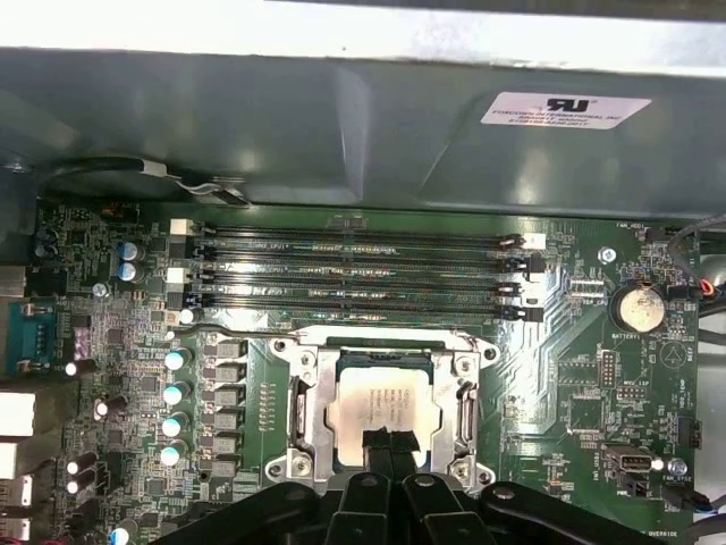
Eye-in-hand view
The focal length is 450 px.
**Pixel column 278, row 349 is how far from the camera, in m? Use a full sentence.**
The camera is separated from pixel column 278, row 349 by 0.20m.

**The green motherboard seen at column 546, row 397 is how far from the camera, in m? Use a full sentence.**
The camera is separated from the green motherboard seen at column 546, row 397 by 0.20m.

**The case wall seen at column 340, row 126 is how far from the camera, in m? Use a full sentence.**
The camera is separated from the case wall seen at column 340, row 126 by 0.11m.

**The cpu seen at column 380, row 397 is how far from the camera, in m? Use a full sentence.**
The camera is separated from the cpu seen at column 380, row 397 by 0.20m.

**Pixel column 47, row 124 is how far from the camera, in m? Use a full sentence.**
The camera is separated from pixel column 47, row 124 by 0.12m.

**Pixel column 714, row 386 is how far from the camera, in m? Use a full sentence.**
The camera is separated from pixel column 714, row 386 by 0.22m.

